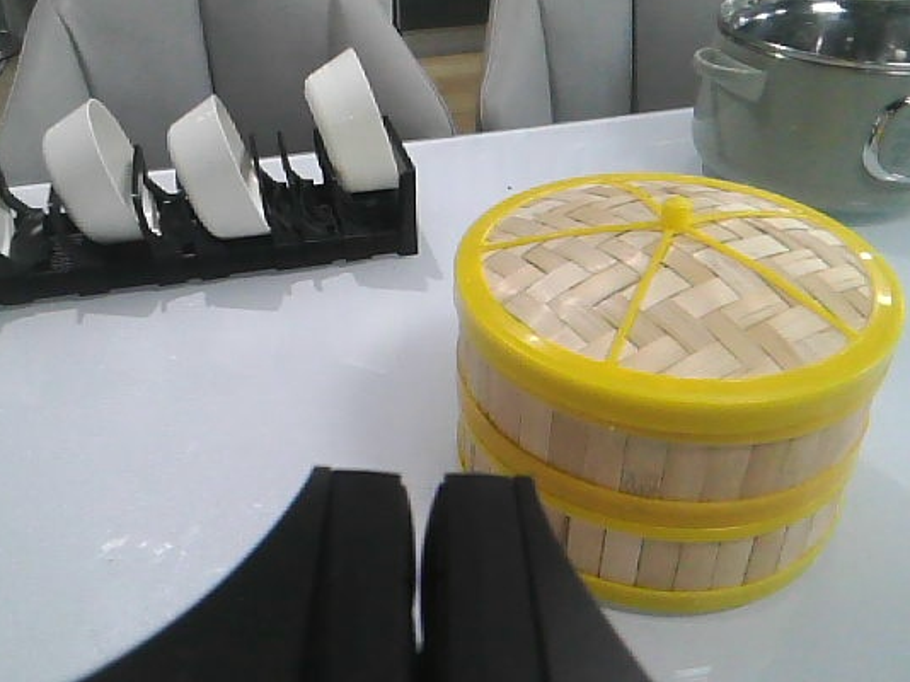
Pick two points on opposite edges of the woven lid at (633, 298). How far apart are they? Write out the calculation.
Real size ≈ 20.6 cm
Edges: (457, 273), (897, 336)
Apparent size = √((897 - 457)² + (336 - 273)²) = 444 px
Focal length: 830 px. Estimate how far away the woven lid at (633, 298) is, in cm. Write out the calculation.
Depth = focal length · real size / apparent size = 830 · 20.6 / 444 = 38.5 cm
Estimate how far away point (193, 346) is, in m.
0.62
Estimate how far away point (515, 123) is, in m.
1.00
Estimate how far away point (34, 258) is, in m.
0.67
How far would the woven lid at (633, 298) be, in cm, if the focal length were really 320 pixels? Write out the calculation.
Depth = focal length · real size / apparent size = 320 · 20.6 / 444 = 14.8 cm
